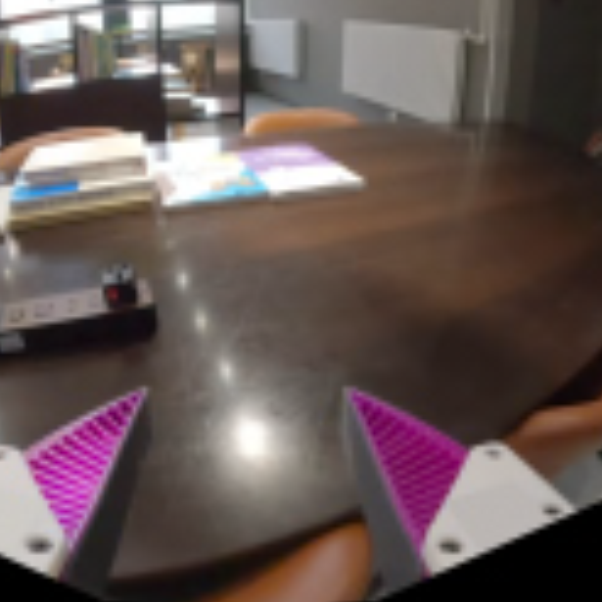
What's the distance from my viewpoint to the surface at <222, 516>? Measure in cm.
About 30.8 centimetres.
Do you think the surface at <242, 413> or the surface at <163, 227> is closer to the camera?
The surface at <242, 413>.
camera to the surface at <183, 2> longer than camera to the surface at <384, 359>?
Yes.
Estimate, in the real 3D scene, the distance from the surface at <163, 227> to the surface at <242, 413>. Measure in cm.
About 39.8 centimetres.
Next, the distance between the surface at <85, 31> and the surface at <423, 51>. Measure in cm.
About 245.6 centimetres.
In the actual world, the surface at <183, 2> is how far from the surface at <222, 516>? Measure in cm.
About 206.4 centimetres.
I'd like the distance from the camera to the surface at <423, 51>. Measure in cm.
About 278.1 centimetres.
